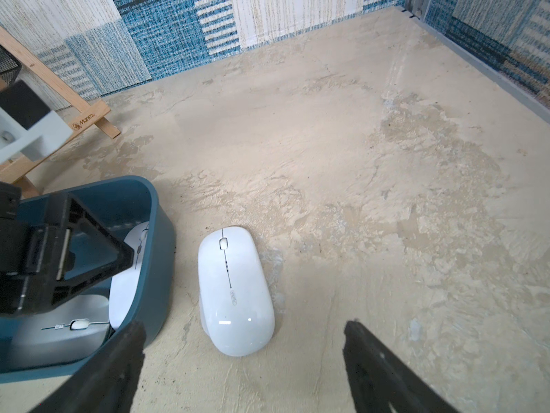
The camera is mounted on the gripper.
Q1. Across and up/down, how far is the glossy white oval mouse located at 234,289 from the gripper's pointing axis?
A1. 1 cm to the left, 6 cm down

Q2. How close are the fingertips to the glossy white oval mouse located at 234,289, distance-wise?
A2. 10 cm

